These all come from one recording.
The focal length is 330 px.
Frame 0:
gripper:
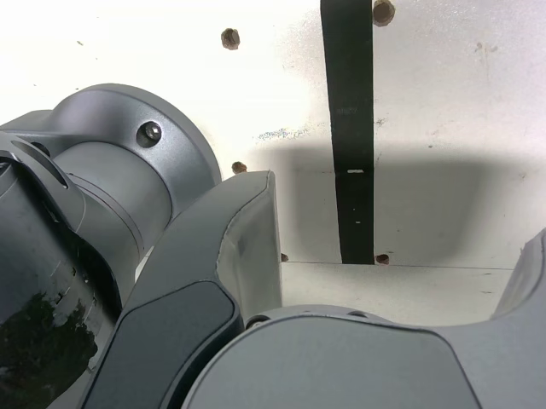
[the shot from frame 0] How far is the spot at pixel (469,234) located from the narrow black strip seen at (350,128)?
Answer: around 9.2 cm
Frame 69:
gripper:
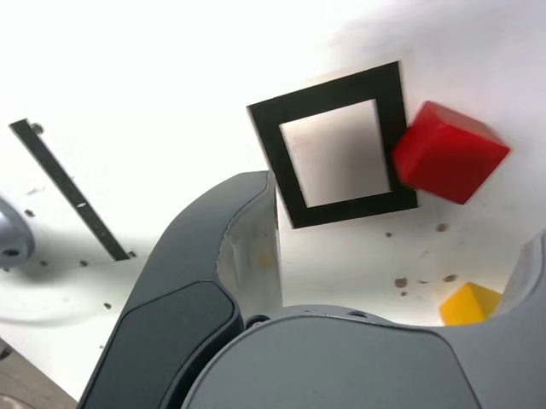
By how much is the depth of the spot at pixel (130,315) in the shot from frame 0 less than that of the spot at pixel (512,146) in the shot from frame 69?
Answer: 13.9 cm
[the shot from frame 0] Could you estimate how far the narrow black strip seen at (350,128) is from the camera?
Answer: around 16.1 cm
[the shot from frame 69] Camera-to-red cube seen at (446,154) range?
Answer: around 17.8 cm
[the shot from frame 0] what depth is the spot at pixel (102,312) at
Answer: around 13.4 cm
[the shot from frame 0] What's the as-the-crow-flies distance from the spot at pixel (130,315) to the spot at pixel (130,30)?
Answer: around 13.9 cm
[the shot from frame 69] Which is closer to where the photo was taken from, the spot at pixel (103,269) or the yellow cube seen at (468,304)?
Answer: the yellow cube seen at (468,304)
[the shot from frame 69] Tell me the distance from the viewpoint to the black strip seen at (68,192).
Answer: around 29.2 cm
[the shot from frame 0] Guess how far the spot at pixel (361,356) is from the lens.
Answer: around 5.4 cm
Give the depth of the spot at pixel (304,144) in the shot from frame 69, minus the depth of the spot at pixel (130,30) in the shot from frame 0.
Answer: 7.8 cm
